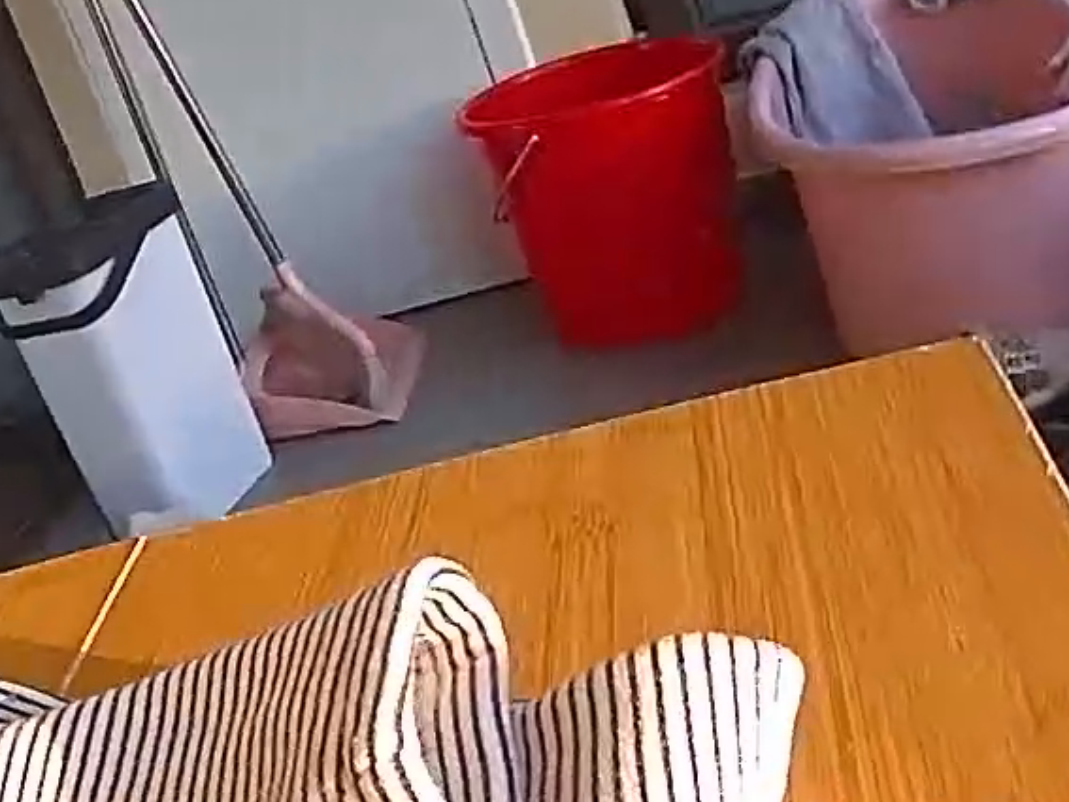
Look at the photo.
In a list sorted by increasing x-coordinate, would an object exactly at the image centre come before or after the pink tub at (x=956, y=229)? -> before
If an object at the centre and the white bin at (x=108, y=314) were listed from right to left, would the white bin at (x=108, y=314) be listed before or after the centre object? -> after
